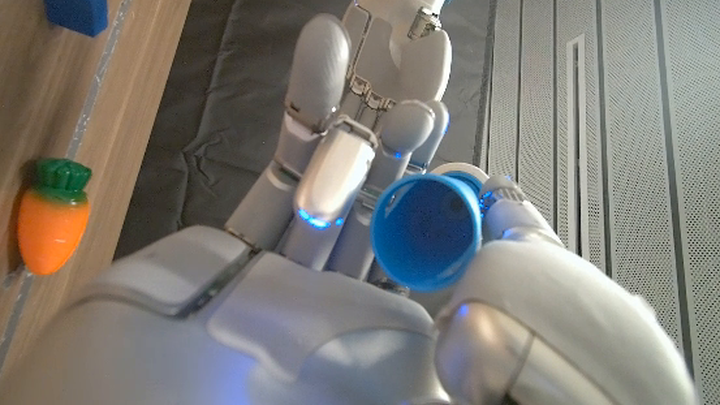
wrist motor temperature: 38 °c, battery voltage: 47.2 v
- closest to cam between pixel (89, 44) and the blue block at (76, 3)?
= blue block at (76, 3)
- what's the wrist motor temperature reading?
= 38 °c
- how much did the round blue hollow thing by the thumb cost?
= i can't tell its price from a photo.
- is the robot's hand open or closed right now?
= it looks mostly open, with the fingers stretched out and the thumb by a blue cup-like thing.
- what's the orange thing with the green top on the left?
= it's a toy carrot.
